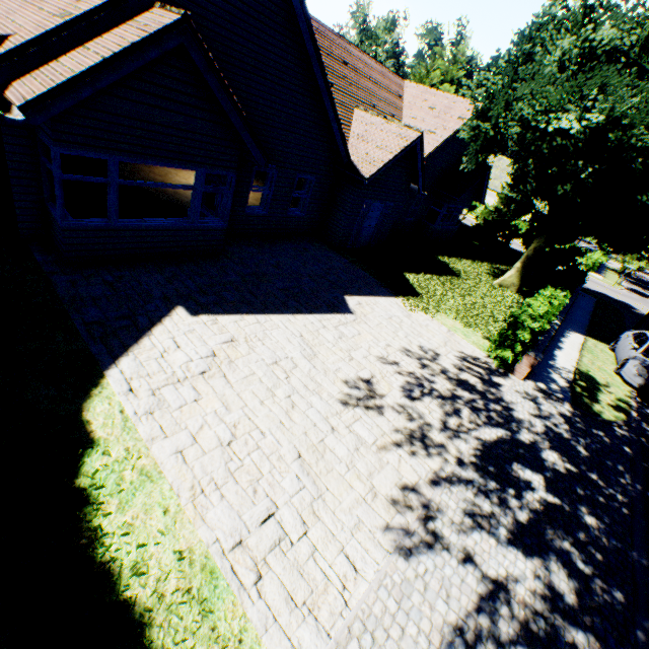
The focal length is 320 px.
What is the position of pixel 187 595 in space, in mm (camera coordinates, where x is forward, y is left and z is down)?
(3648, 1545, 3050)

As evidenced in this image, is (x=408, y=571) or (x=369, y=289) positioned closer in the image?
(x=408, y=571)

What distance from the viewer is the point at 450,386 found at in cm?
877

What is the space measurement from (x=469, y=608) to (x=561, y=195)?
13.9 meters

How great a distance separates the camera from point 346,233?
48.3 feet

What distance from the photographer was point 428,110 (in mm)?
18594

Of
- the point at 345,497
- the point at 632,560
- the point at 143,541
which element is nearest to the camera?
the point at 143,541

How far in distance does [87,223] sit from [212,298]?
10.3ft

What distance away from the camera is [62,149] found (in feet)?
20.8

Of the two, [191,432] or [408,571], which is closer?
[408,571]

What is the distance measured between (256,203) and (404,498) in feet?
48.5

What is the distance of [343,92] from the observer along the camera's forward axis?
1448cm

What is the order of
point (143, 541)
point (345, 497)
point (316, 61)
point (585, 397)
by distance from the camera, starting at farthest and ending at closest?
point (585, 397), point (316, 61), point (345, 497), point (143, 541)

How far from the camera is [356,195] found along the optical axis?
1360 centimetres

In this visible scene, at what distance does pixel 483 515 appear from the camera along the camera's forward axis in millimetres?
5758

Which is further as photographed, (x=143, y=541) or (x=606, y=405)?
(x=606, y=405)

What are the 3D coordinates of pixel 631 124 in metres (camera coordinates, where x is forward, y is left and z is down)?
(10.20, -9.64, -6.29)

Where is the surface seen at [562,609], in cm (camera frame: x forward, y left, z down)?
(483, -354, 425)

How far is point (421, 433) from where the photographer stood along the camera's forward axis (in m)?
6.96

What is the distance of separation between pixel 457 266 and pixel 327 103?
40.1 ft

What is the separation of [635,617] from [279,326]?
27.3ft

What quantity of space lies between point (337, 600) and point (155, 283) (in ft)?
24.6

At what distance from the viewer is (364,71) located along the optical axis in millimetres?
16625
